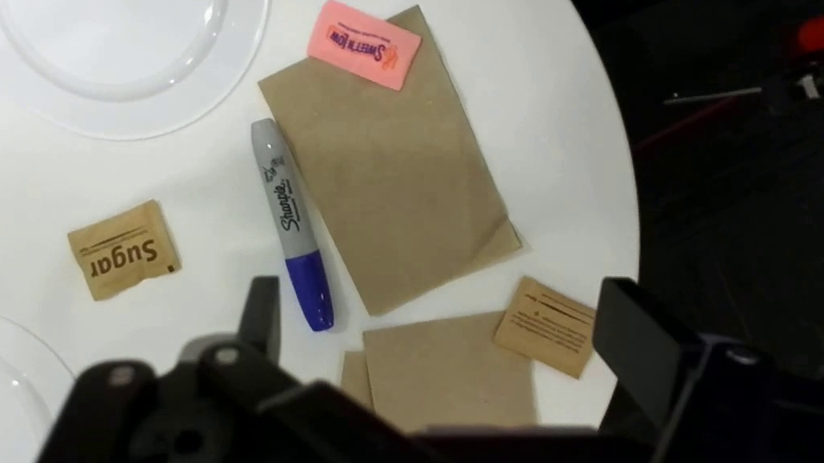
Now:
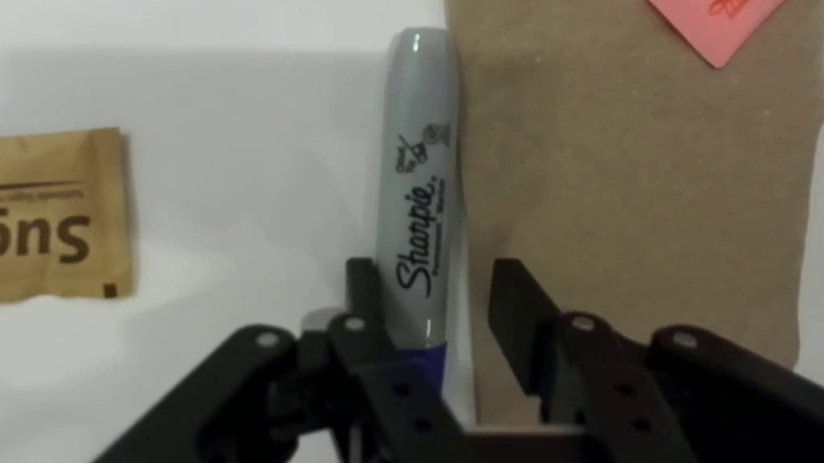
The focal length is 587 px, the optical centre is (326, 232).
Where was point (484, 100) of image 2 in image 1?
[299, 139]
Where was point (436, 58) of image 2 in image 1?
[268, 130]
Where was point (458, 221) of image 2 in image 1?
[308, 194]
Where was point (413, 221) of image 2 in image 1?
[280, 200]
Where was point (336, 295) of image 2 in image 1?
[266, 243]
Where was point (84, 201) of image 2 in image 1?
[149, 233]
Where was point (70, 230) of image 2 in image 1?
[147, 247]
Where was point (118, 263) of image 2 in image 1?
[170, 256]
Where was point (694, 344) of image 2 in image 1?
on the gripper
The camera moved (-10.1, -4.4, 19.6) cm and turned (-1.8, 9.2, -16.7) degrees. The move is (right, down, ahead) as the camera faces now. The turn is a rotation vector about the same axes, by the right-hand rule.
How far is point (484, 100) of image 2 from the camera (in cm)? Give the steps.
In image 1: (299, 139)
Lens distortion: small
Without the rotation = (299, 139) rotated by (1.8, -9.2, 16.7) degrees = (235, 101)
Shift in x = 235 - 484 = -249 px
Pixels from centre = 235 - 326 = -91 px
Depth = (focal length × move right - pixels from centre × move ahead) / shift = (587 × (-10.1) - (-91) × 19.6) / (-249) = (-5928.7 - (-1783.6)) / (-249) = -4145.1 / (-249) = 16.6 cm
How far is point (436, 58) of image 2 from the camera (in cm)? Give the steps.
In image 1: (268, 130)
Lens distortion: small
Without the rotation = (268, 130) rotated by (1.8, -9.2, 16.7) degrees = (207, 82)
Shift in x = 207 - 436 = -229 px
Pixels from centre = 207 - 326 = -119 px
Depth = (focal length × move right - pixels from centre × move ahead) / shift = (587 × (-10.1) - (-119) × 19.6) / (-229) = (-5928.7 - (-2332.4)) / (-229) = -3596.3 / (-229) = 15.7 cm
